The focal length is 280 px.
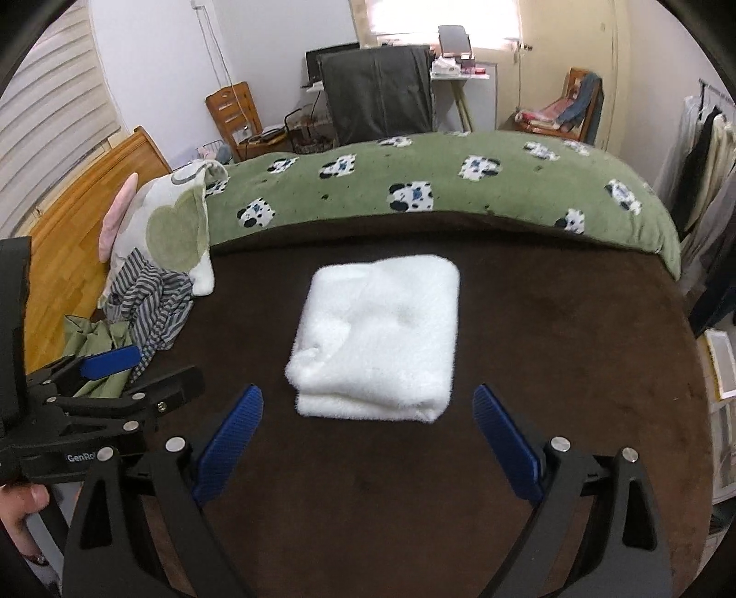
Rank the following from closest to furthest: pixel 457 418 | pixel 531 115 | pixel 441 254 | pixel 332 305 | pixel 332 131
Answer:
1. pixel 457 418
2. pixel 332 305
3. pixel 441 254
4. pixel 531 115
5. pixel 332 131

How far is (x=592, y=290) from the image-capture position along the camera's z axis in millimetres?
451

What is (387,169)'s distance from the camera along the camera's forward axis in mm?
579

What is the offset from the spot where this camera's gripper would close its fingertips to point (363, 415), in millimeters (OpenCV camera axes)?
(-7, 122, 263)

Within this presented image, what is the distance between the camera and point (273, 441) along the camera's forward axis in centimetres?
39.6

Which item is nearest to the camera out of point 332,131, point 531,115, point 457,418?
point 457,418

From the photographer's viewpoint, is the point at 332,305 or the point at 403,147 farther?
the point at 403,147

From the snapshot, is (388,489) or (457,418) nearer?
(388,489)

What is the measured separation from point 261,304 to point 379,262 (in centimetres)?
27.1

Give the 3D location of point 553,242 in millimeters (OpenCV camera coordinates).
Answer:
(428, -146, 540)

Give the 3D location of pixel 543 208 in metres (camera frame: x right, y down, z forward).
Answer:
(0.369, -0.205, 0.485)

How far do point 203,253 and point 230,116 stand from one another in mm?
1474

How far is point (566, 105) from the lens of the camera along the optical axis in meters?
1.042

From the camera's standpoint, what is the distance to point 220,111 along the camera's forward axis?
1.333 meters

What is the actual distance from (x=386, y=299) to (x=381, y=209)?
0.217m

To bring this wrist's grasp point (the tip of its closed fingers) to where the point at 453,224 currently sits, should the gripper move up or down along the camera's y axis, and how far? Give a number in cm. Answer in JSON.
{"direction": "up", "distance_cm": 20.1}

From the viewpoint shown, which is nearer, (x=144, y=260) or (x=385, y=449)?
(x=385, y=449)

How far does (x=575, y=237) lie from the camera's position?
49.1cm

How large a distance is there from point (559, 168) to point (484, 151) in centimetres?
19.5

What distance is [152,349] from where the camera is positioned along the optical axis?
0.530m

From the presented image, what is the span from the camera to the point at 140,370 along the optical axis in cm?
50.9

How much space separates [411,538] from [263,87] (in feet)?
7.525

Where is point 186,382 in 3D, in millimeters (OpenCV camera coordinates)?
(-90, 38, 118)

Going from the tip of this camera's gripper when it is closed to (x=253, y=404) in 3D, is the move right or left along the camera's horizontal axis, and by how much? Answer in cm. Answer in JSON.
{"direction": "left", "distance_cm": 4.8}

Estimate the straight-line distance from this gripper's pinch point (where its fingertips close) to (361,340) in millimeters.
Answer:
279

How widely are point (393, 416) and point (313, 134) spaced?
1.764 meters

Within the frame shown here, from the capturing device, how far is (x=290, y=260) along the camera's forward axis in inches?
25.60
